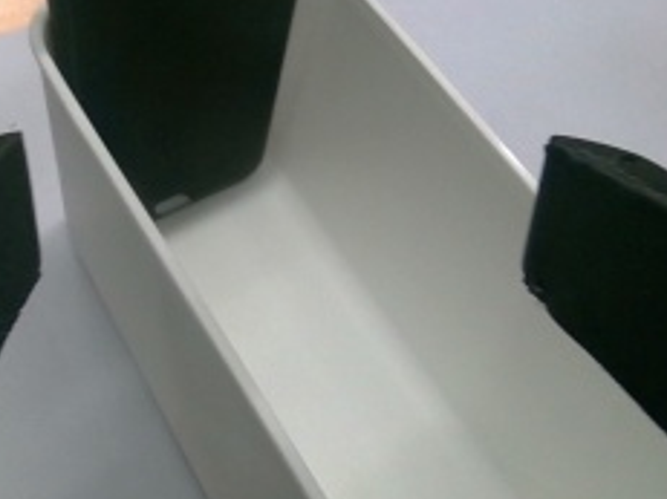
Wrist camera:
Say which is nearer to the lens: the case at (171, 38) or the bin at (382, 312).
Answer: The case
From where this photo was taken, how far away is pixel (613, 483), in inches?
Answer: 7.2 in
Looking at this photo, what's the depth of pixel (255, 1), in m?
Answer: 0.179 m
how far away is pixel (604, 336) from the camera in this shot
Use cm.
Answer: 9.6 cm
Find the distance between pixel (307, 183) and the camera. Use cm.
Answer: 24.2 cm
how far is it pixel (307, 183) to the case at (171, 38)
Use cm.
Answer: 8.8 cm
